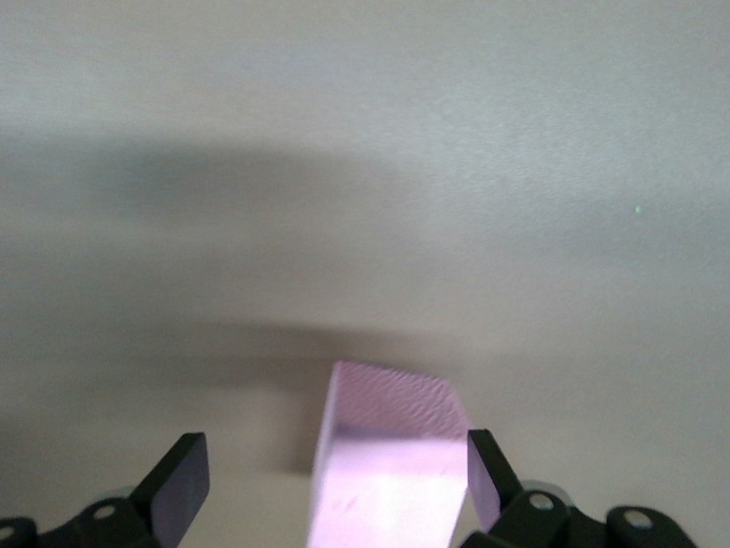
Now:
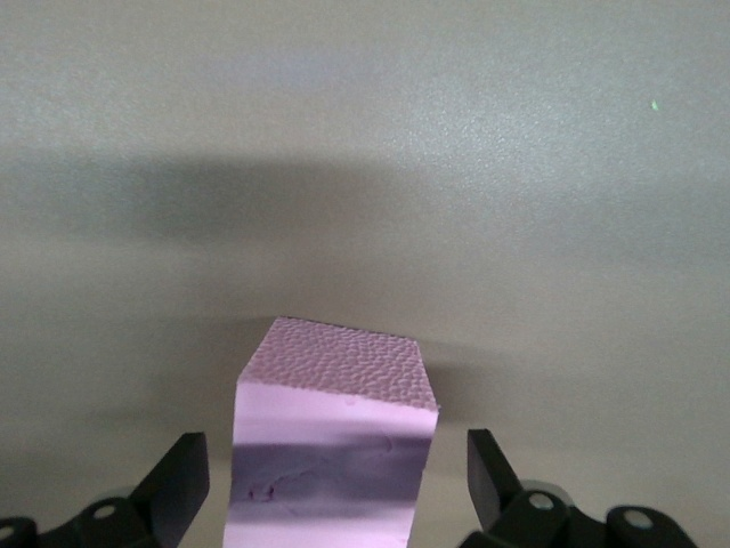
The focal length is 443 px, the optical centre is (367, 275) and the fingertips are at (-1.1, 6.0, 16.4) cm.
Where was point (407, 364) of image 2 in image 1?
[446, 404]
